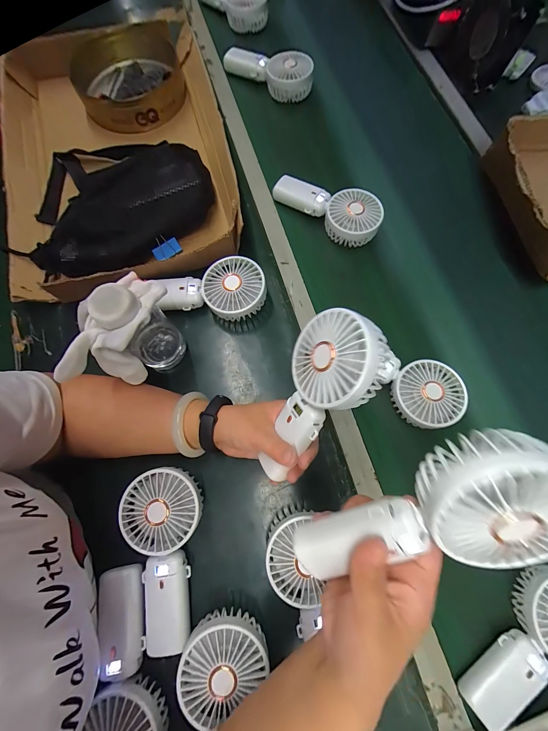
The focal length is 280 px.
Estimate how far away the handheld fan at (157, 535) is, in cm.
31.8
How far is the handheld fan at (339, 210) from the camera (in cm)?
47.3
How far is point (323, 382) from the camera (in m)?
0.255
